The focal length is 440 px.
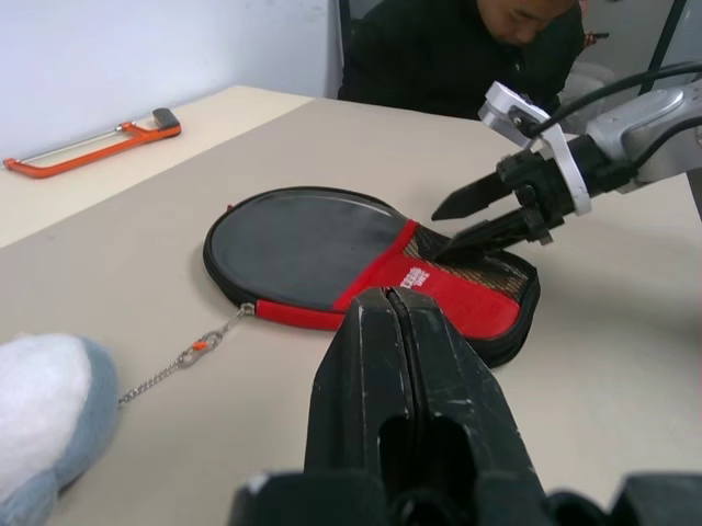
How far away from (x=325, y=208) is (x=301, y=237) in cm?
5.8

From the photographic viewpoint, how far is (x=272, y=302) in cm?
31.8

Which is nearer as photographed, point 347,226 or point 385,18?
point 347,226

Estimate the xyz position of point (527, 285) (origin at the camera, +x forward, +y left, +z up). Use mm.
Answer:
(349, -142, -17)

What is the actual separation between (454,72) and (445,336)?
0.873m

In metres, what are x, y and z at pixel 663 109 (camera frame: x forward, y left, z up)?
(0.284, -0.207, 0.104)

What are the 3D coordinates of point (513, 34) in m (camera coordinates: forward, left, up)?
(0.755, -0.286, 0.407)

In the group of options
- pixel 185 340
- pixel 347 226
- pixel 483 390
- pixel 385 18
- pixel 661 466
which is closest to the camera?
pixel 483 390

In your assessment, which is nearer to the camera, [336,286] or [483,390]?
[483,390]

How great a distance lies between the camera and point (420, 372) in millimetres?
65

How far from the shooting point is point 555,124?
30.8 cm

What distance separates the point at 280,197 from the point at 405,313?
397 mm

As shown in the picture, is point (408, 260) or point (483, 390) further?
point (408, 260)

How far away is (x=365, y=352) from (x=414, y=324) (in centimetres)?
1.2

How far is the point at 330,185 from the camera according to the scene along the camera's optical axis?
1.771ft

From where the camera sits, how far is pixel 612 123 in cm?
30.4

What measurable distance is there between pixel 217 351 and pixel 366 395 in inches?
10.55

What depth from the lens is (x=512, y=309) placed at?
323 millimetres

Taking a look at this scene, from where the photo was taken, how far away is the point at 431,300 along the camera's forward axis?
84 millimetres

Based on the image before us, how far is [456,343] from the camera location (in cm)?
7.2

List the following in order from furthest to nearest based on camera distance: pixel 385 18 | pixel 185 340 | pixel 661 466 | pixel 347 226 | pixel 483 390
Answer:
pixel 385 18 → pixel 347 226 → pixel 185 340 → pixel 661 466 → pixel 483 390

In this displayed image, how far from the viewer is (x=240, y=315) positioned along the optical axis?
33.8cm

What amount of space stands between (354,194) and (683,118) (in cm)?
28.3
